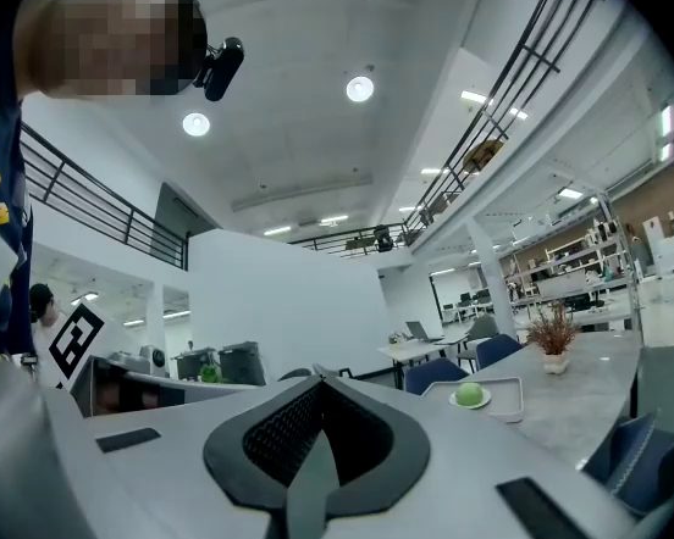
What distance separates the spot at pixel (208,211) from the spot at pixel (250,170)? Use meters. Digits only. 1.92
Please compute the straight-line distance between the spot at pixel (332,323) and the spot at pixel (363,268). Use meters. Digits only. 1.26
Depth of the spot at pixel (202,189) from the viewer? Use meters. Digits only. 4.70
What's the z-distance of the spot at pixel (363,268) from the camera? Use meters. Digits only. 3.75
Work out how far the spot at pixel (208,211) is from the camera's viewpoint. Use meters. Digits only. 5.14
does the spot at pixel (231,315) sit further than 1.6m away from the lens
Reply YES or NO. YES
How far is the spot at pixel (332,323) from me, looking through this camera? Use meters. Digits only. 3.32
